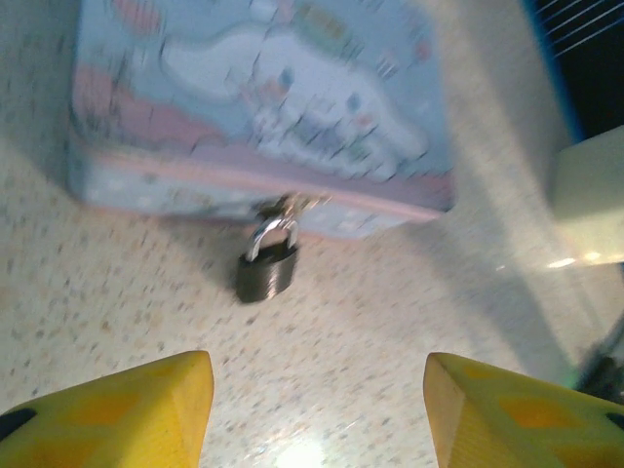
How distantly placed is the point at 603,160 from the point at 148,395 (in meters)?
0.496

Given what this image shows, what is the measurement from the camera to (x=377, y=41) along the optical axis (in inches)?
7.46

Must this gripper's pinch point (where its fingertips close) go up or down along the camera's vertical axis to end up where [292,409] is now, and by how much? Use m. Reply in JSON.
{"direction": "down", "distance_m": 0.059}

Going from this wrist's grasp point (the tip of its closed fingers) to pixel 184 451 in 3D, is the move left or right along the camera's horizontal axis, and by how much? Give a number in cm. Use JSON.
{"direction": "left", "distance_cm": 2.7}

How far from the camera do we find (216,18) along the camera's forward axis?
0.457 feet

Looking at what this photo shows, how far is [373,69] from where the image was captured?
184 millimetres

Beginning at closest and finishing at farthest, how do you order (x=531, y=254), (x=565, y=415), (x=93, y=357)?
(x=565, y=415) < (x=93, y=357) < (x=531, y=254)

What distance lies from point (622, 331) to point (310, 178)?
1.725 ft

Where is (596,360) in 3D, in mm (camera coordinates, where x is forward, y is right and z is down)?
(415, 314, 140)

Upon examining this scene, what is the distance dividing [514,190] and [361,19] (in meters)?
0.287

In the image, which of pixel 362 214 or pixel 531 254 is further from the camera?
pixel 531 254

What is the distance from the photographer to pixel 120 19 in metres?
0.119

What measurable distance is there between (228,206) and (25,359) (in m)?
0.098

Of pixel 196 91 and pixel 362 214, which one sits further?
pixel 362 214

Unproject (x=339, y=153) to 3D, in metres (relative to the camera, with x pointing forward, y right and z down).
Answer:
(0.159, 0.012, -0.033)

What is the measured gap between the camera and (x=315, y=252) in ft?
0.765

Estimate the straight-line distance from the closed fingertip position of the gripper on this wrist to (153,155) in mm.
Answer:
79

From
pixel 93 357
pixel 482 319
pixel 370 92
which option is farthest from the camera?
pixel 482 319

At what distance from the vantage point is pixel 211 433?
0.577 ft

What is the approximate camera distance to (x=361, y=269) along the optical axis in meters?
0.251

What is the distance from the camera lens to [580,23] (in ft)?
1.784

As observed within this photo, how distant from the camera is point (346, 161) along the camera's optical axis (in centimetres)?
16.0

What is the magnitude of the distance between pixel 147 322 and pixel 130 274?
0.076ft

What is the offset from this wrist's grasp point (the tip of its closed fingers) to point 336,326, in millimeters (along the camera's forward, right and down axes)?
(137, 14, 22)

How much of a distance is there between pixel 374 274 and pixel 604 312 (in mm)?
375

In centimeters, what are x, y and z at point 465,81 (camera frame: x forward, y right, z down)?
(38.8, 15.8, -15.7)

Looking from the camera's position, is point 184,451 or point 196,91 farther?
point 196,91
